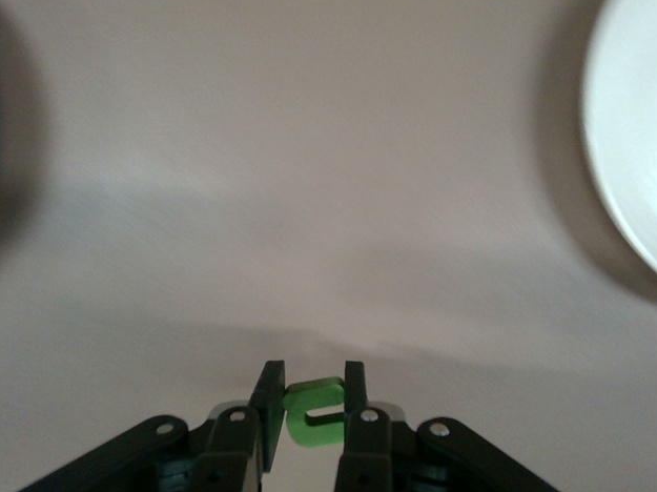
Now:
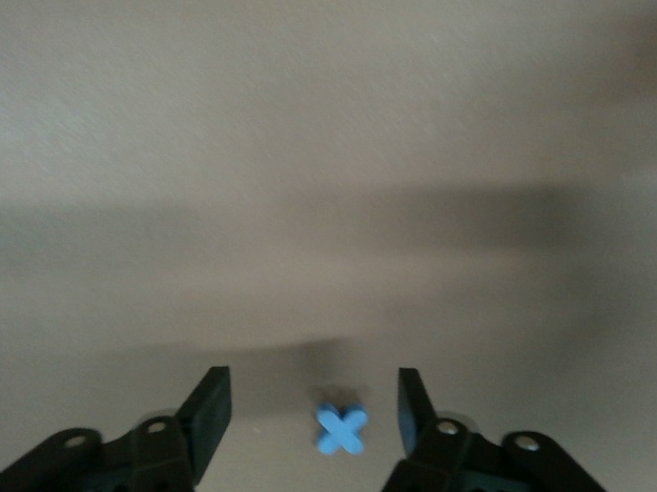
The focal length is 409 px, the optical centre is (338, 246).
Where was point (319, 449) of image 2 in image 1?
out of view
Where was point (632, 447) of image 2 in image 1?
out of view
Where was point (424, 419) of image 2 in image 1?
on the gripper
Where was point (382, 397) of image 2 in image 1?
out of view
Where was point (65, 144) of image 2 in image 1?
out of view
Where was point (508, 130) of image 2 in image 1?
out of view
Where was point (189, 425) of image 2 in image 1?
on the gripper
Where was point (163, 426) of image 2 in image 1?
on the gripper
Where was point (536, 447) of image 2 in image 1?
on the gripper
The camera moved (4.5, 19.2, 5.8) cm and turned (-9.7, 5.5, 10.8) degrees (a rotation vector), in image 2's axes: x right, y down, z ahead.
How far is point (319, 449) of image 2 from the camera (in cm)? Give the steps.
In image 1: out of view, so can't triangulate
Depth by eye: about 20.8 cm
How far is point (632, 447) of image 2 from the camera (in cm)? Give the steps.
In image 1: out of view, so can't triangulate
Depth by eye: about 22.5 cm
